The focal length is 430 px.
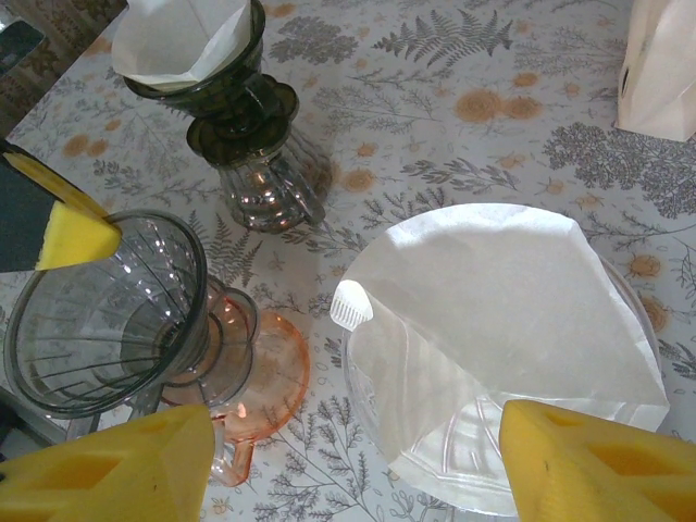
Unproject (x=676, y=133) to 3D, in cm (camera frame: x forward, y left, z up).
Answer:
(34.8, -27.0, 10.6)

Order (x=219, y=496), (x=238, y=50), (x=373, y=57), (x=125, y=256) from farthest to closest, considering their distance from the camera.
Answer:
1. (x=373, y=57)
2. (x=219, y=496)
3. (x=238, y=50)
4. (x=125, y=256)

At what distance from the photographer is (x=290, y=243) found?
40.1 centimetres

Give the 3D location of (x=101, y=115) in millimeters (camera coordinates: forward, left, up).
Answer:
(572, 340, 197)

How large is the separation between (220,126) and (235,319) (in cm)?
15.4

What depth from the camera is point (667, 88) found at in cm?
32.7

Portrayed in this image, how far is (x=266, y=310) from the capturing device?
37.4cm

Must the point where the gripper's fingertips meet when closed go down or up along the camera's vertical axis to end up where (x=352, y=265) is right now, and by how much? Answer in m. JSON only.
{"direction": "up", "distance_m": 0.034}

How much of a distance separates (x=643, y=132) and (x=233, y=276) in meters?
0.386

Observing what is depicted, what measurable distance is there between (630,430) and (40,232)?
0.771 feet

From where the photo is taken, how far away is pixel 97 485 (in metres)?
0.061

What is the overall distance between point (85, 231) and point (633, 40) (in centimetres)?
40.6

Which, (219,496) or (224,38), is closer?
(224,38)

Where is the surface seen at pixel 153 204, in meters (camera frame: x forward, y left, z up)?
(0.469, 0.219, 0.062)

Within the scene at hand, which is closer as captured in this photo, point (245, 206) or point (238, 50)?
point (238, 50)

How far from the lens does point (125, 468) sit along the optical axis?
0.065 m

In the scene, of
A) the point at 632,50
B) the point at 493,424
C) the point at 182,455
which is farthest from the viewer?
the point at 632,50

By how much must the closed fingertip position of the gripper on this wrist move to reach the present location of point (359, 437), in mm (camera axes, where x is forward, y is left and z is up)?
(214, -5, -93)

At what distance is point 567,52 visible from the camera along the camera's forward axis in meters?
0.429

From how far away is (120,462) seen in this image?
0.068 m

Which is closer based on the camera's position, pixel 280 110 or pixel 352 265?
pixel 352 265

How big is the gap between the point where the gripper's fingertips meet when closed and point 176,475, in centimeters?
3.7

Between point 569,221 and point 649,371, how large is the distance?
5.5 cm

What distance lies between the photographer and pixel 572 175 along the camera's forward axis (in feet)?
1.195

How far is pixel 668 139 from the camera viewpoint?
35.8cm

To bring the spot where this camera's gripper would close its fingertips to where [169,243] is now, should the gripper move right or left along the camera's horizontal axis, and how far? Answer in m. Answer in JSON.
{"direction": "left", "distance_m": 0.098}

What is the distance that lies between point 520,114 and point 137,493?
0.433 m
